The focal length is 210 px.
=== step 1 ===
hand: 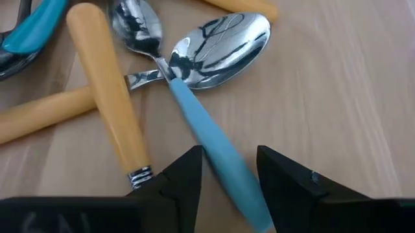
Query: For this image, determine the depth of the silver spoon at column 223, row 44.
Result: 11.4 cm
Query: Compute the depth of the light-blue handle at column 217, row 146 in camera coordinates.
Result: 10.4 cm
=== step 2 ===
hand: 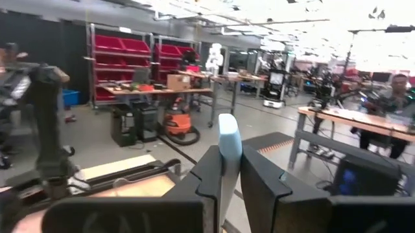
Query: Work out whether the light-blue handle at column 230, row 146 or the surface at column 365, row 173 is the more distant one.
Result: the surface at column 365, row 173
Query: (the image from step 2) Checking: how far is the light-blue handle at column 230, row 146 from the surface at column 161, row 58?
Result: 493.4 cm
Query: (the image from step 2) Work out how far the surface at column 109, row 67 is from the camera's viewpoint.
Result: 398.6 cm
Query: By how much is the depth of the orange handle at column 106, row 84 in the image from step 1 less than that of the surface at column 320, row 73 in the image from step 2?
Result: 560.6 cm
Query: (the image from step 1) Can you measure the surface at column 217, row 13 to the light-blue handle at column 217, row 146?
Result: 9.3 cm
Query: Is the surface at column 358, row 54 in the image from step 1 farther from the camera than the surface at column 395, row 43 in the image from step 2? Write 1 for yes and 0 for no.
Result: 0
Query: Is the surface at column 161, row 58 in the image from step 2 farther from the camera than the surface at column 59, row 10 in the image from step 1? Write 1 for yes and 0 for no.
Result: 1
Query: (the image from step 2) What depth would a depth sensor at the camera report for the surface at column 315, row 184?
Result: 259.2 cm
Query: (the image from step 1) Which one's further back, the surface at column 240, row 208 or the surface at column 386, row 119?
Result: the surface at column 386, row 119
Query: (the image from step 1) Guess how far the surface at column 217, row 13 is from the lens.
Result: 14.3 cm
